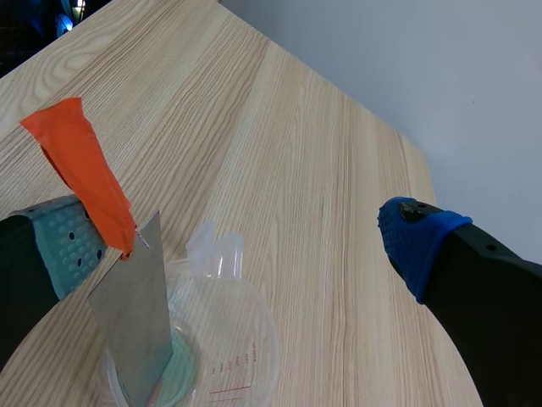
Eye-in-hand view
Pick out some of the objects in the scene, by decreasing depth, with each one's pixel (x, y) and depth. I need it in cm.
clear plastic container: [225, 340], 25.9 cm
orange tape: [66, 137], 8.2 cm

